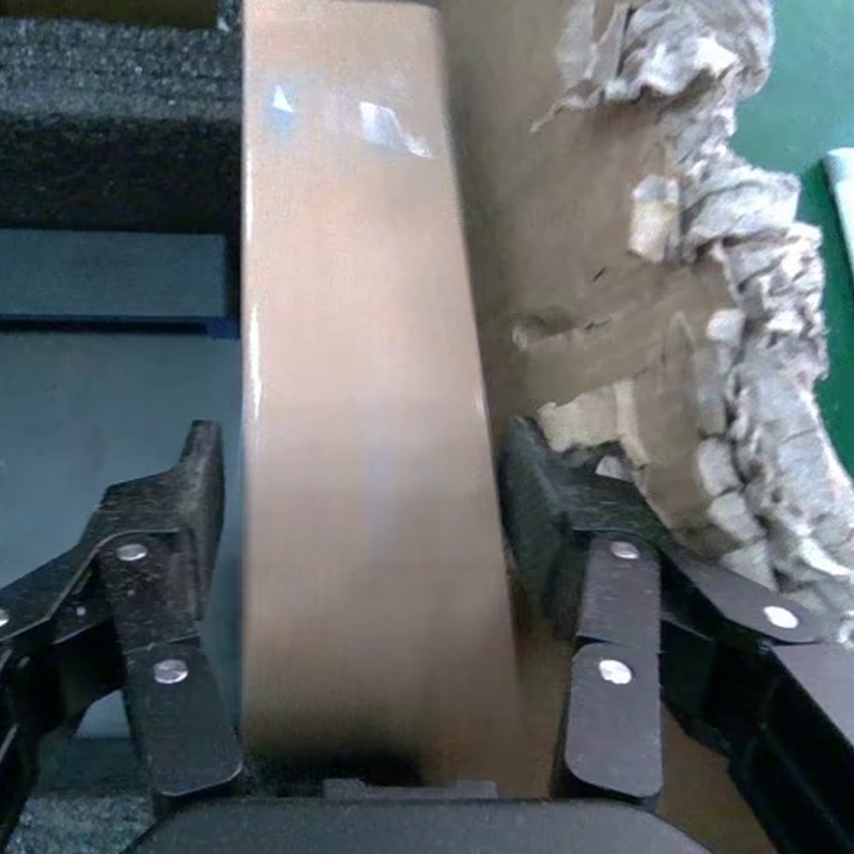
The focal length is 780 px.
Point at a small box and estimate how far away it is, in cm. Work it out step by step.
Location: (360, 358)
Edges: (242, 396), (484, 396)
Size in pixels = 484 - 242 = 242 px
Real size ≈ 4.7 cm
Depth = focal length * real size / size in pixels = 780 * 4.7 / 242 = 15.1 cm
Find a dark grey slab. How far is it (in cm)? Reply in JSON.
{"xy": [22, 461], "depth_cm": 33.7}
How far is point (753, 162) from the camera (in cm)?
107.1
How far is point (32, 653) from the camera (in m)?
0.102
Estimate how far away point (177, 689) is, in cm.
8.7
